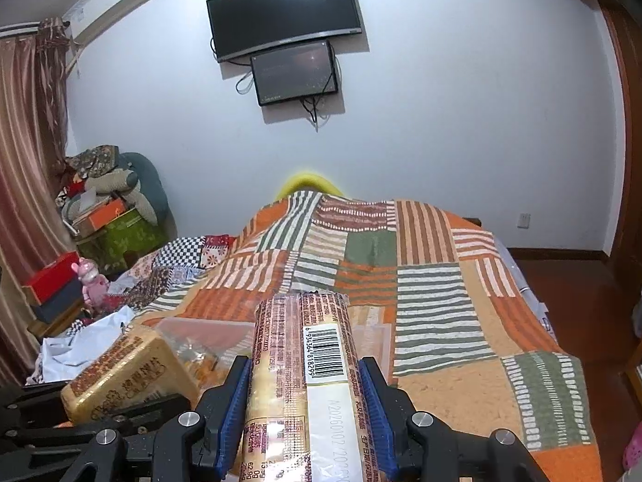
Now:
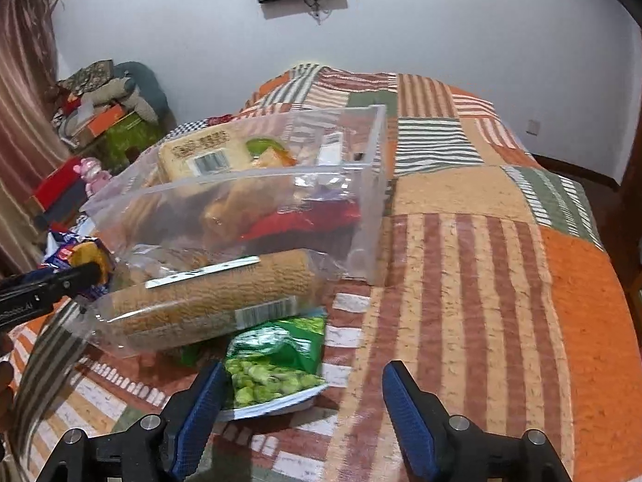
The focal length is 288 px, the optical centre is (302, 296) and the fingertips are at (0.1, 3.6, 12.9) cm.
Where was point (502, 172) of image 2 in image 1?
[502, 370]
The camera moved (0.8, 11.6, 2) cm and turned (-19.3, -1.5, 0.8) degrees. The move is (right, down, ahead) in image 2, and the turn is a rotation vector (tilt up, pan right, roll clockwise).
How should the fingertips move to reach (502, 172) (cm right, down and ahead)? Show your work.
Same point in image 1: (502, 370)
Lens distortion: too large to triangulate
Depth ≈ 21.6 cm
Right of the camera ≈ 20.0 cm
Down from the camera ≈ -12.4 cm
Offset = (right, down, depth) − fingertips = (20.0, -12.4, 21.6) − (0.1, 3.6, 12.9) = (19.9, -16.0, 8.7) cm
Between the fingers? no
